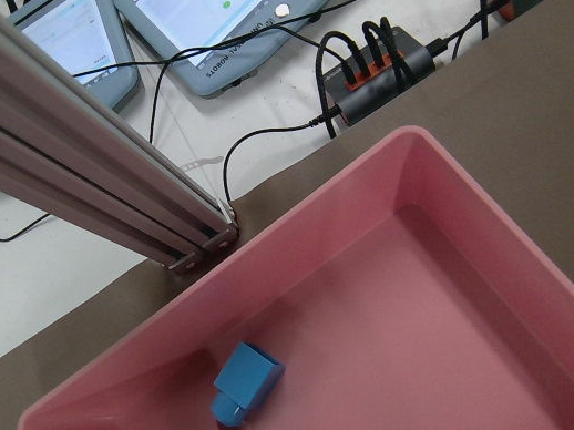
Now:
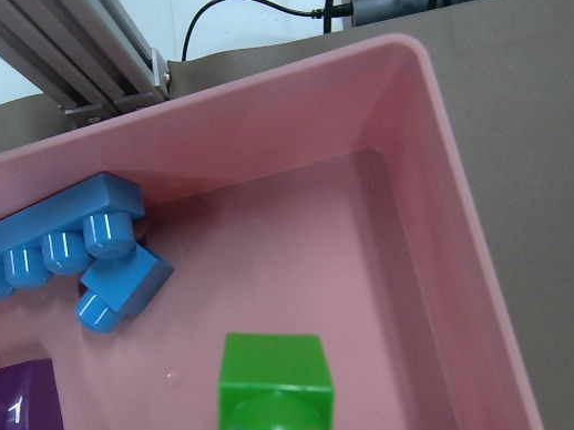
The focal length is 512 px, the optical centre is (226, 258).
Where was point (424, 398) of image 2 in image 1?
[543, 376]
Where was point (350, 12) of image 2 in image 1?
[339, 111]
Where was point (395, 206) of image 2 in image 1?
[446, 239]
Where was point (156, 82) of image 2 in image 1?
[229, 220]
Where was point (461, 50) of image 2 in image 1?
[441, 110]
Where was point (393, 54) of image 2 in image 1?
[404, 141]
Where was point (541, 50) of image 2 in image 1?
[499, 87]
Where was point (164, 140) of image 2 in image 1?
[263, 258]
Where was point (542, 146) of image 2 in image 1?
[536, 152]
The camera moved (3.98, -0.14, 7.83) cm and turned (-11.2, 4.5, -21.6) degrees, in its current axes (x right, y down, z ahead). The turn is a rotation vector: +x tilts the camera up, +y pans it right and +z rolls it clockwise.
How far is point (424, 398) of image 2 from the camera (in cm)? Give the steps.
In image 1: (543, 376)
Lens distortion: small
Corrected for the turn = (543, 376) rotated by (11.2, -4.5, 21.6) degrees = (437, 365)
Parallax in y = 365 - 398 = -33 px
Pixels from centre = 365 - 258 = 107 px
Depth = (focal length · move down - pixels from centre · move ahead) / parallax = (512 · (-0.14) - 107 · 7.83) / (-33) = (-71.68 - 837.81) / (-33) = -909.49 / (-33) = 27.6 cm
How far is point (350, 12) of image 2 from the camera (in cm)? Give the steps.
In image 1: (339, 111)
Lens distortion: small
Corrected for the turn = (339, 111) rotated by (11.2, -4.5, 21.6) degrees = (372, 50)
Parallax in y = 50 - 12 = 38 px
Pixels from centre = 50 - 258 = -208 px
Depth = (focal length · move down - pixels from centre · move ahead) / parallax = (512 · (-0.14) - (-208) · 7.83) / 38 = (-71.68 - (-1628.64)) / 38 = 1556.96 / 38 = 41.0 cm
